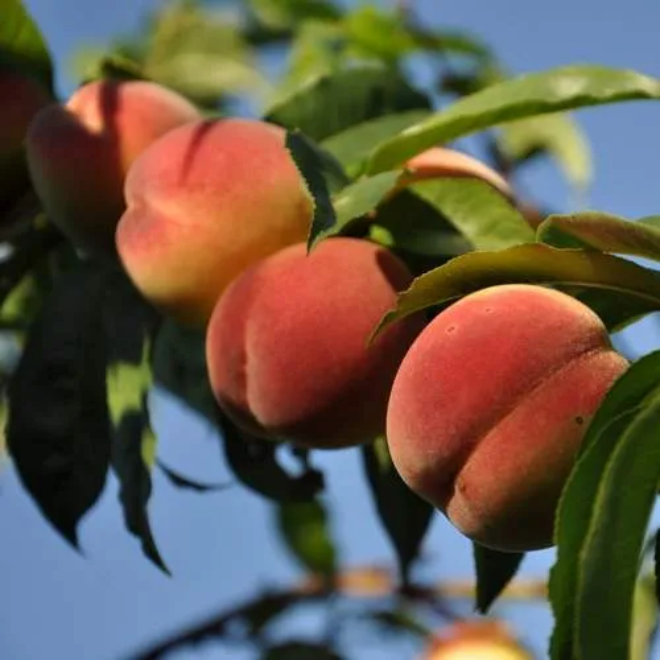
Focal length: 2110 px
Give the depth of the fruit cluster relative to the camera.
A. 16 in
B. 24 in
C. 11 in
B. 24 in
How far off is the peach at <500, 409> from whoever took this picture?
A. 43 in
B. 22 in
B. 22 in
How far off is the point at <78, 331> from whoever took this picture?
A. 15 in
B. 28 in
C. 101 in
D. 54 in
B. 28 in
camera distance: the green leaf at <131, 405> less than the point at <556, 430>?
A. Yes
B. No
B. No
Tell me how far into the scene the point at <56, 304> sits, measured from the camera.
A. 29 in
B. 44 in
A. 29 in
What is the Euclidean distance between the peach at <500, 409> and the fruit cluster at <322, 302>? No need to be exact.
3 in
